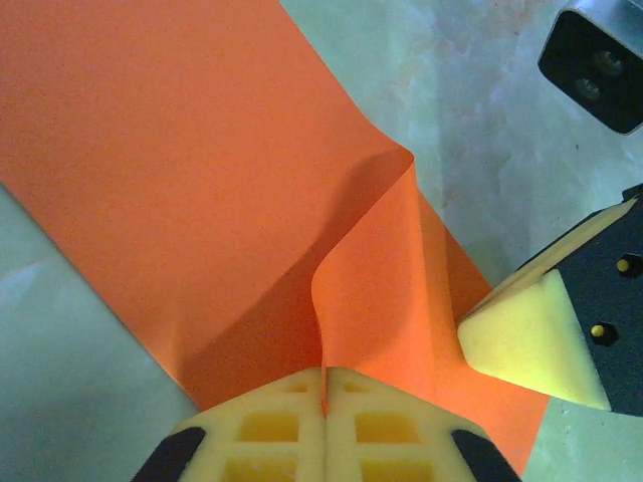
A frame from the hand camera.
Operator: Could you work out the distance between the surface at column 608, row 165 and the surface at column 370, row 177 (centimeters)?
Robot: about 18.8 centimeters
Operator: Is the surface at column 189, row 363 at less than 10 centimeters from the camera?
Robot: yes
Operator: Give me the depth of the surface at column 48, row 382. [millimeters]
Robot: about 73 millimeters
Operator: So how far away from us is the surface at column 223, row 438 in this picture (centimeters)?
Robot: about 6.2 centimeters
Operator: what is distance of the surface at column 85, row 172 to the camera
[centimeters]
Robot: about 8.6 centimeters
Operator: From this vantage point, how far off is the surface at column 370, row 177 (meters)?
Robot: about 0.129 meters
